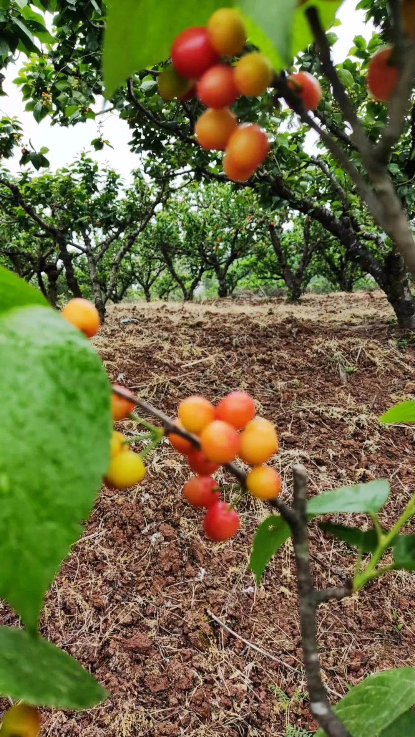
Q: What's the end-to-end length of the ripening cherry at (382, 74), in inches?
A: 0.9 inches
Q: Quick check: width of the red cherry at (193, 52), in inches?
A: 0.7 inches
